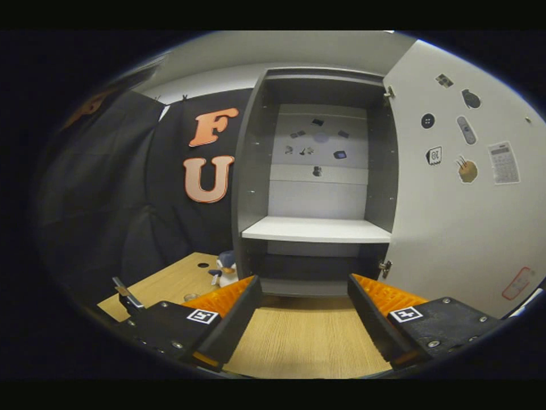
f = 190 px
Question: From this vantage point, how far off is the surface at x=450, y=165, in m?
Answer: 0.153 m.

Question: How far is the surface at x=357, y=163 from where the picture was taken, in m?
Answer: 0.608 m.

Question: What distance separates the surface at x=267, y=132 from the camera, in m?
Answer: 0.537 m.

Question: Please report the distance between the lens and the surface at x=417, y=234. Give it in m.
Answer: 0.241 m.

